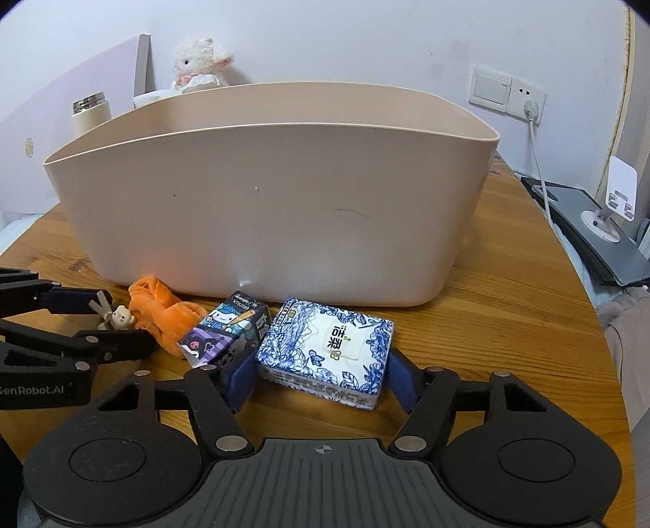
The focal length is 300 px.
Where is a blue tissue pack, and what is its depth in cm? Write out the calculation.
Pixel: (330, 352)
Edge pixels: (265, 337), (385, 367)
Apparent size = √((385 - 265)² + (367 - 337)²) = 124 px
True size ≈ 5.6 cm
Distance from the camera = focal length · true size / apparent size = 300 · 5.6 / 124 = 13.5 cm
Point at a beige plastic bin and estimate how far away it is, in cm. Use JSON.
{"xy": [332, 193], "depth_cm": 12.6}
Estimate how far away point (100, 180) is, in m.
0.124
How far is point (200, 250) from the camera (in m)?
0.155
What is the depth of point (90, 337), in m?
0.119
